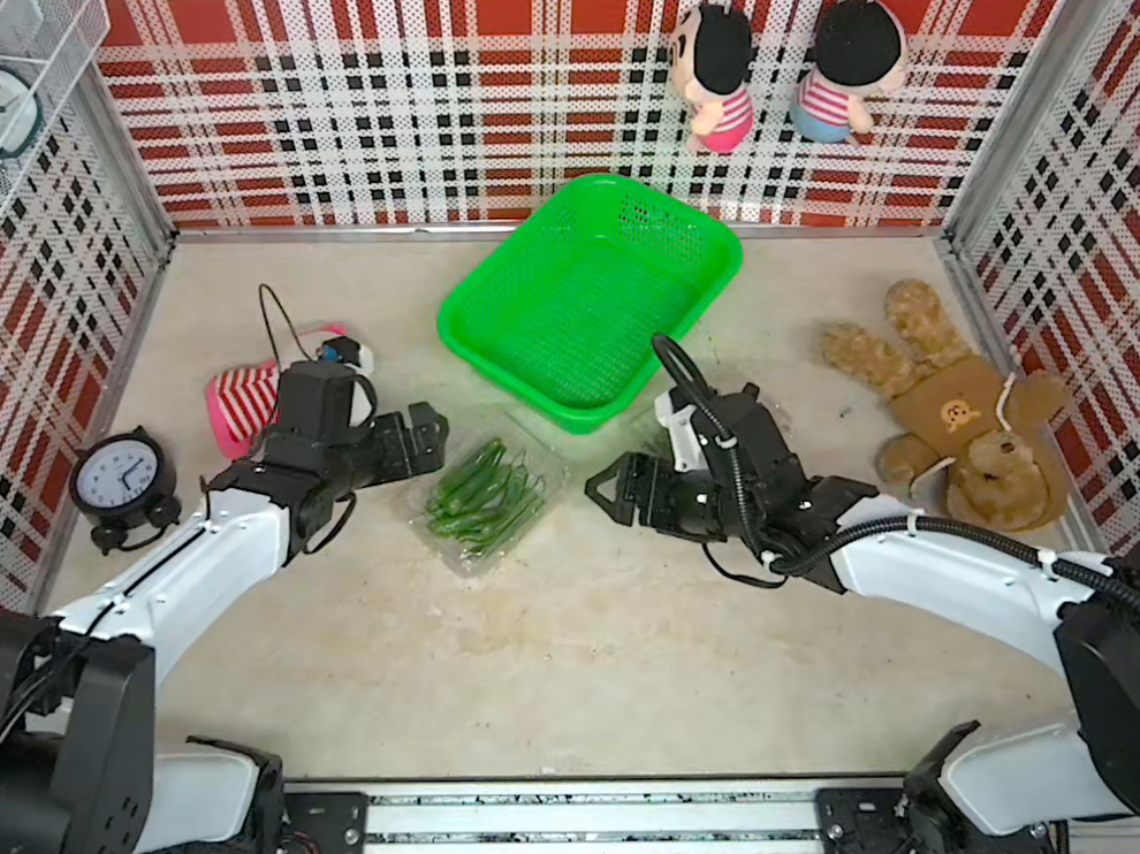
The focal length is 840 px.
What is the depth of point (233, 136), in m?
1.158
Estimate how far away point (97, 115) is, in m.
1.073
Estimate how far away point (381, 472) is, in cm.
80.6
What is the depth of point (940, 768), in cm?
65.2
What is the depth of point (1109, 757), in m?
0.461
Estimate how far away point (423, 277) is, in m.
1.195
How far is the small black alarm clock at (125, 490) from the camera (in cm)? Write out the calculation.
Endpoints: (75, 506), (175, 475)
Physical size: about 11.3 cm
Size in pixels = sqrt((175 - 75)^2 + (506 - 475)^2) = 105 px
Depth = focal length * physical size / size in pixels = 840 * 11.3 / 105 = 90.4 cm
